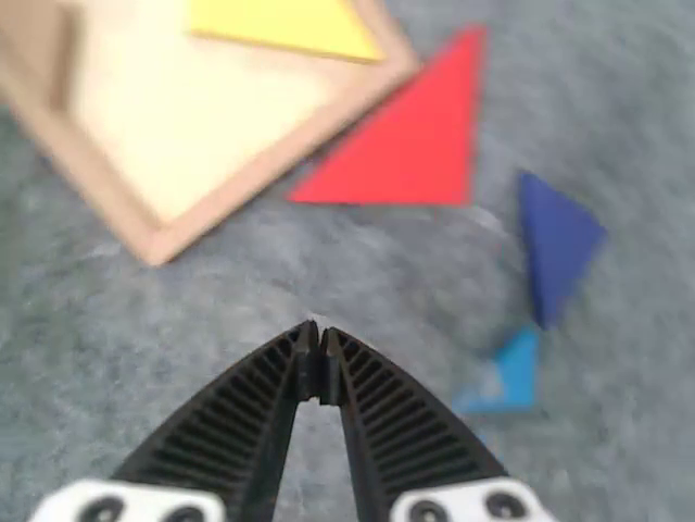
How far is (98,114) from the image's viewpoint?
7.01 inches

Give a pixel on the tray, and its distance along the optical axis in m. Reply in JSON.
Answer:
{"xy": [131, 223], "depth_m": 0.179}

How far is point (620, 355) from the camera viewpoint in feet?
0.714

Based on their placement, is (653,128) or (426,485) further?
(653,128)

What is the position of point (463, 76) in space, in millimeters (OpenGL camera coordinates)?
(40, 70, -187)

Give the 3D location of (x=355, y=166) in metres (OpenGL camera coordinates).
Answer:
(-0.001, 0.036, -0.186)

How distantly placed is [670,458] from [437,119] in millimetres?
191

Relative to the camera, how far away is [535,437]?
0.218m

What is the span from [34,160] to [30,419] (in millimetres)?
100

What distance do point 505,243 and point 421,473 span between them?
137 millimetres

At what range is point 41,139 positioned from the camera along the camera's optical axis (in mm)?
173

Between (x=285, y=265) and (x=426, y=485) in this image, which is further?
(x=285, y=265)

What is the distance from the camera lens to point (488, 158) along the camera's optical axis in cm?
19.7

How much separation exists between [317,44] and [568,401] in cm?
18.2

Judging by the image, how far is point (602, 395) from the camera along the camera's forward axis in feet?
0.719

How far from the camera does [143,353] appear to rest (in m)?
0.193

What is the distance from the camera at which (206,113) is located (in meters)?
0.182

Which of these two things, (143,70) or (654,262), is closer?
(143,70)
